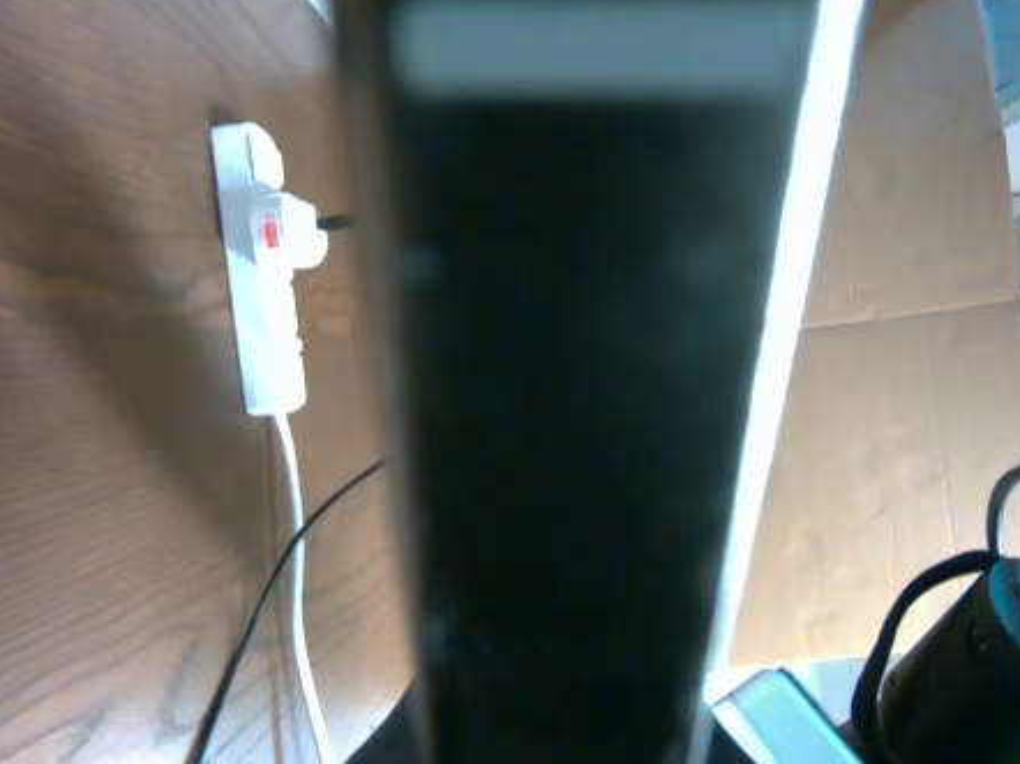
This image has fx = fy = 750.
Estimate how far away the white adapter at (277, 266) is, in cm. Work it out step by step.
Real span: about 20.7 cm
Edge pixels: (260, 127), (296, 409)
Apparent span = sqrt((296 - 260)^2 + (409 - 127)^2) = 284 px
Depth = focal length * real span / apparent span = 750 * 20.7 / 284 = 54.7 cm
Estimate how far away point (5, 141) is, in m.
0.329
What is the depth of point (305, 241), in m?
0.531
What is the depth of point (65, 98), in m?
0.373
